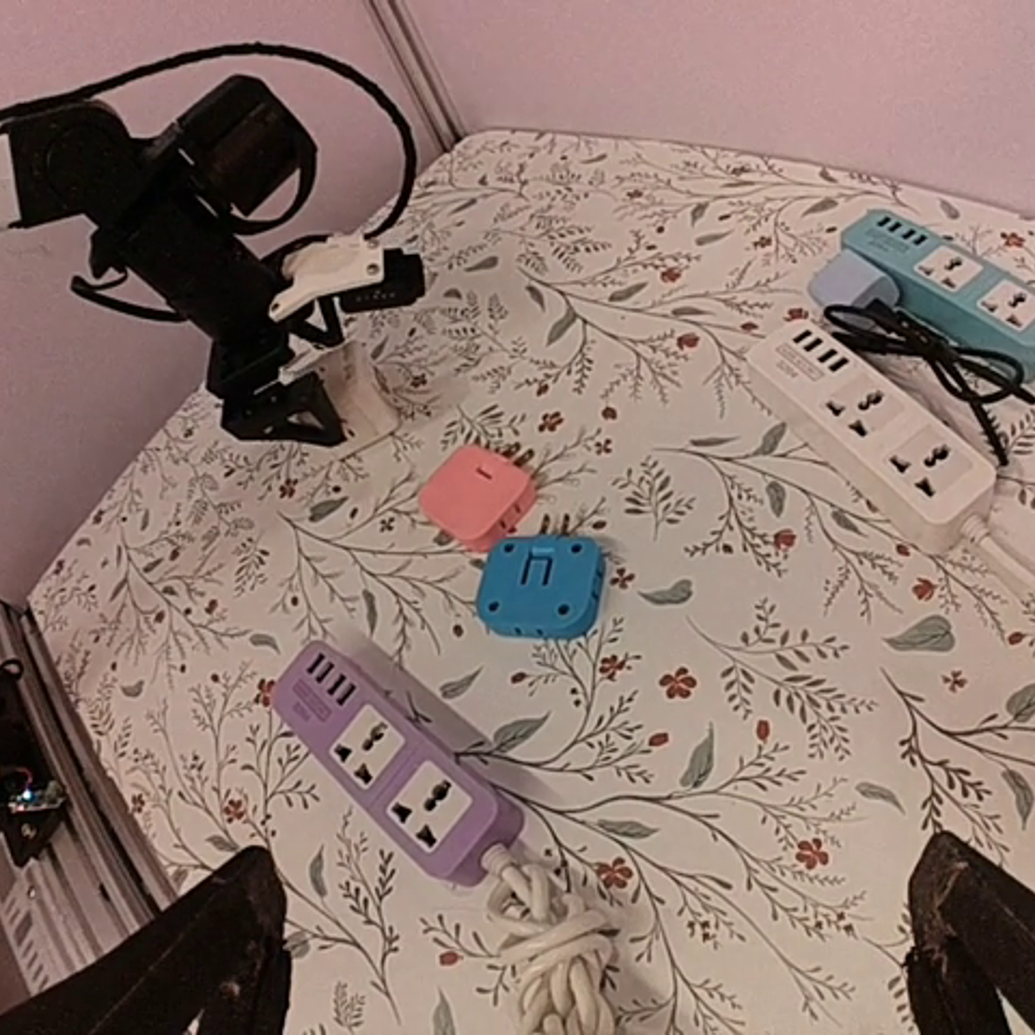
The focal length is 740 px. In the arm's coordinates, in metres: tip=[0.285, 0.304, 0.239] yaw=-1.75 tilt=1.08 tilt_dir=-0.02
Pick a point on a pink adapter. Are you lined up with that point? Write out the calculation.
Pink adapter: at (477, 497)
Spot straight below the gripper: (758, 938)
Gap right in the image ≈ -0.132 m
Gap up in the image ≈ 0.251 m
Image right, in the arm's axes = (cos(yaw), sin(yaw)) = (cos(-1.75), sin(-1.75)) = (-0.178, -0.984)
Image up, in the arm's axes = (-sin(yaw), cos(yaw)) = (0.984, -0.178)
Move = gap right × image right + gap up × image up = -0.132 × (-0.178, -0.984) + 0.251 × (0.984, -0.178) = (0.270, 0.085) m
Target = tip + move = (0.285, 0.304) + (0.270, 0.085) = (0.555, 0.389) m
Distance to move = √(0.270² + 0.085²) = 0.283 m
Lined up (within 0.02 m)? 0.283 ≥ 0.02, so no
